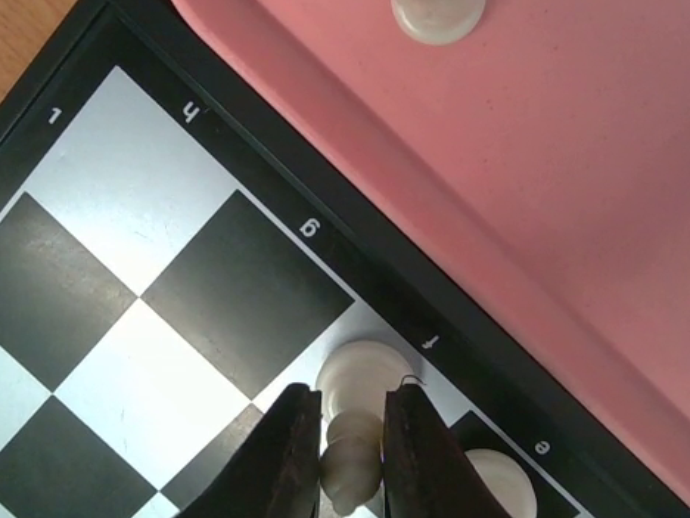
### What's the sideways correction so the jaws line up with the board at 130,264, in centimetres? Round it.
left by 5 cm

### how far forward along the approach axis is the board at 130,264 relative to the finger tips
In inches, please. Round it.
1 in

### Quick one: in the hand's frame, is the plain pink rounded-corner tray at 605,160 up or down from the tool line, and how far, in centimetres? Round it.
up by 3 cm

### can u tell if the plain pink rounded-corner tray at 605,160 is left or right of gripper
right

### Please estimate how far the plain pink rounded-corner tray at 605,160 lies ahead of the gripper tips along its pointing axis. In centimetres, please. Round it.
4 cm

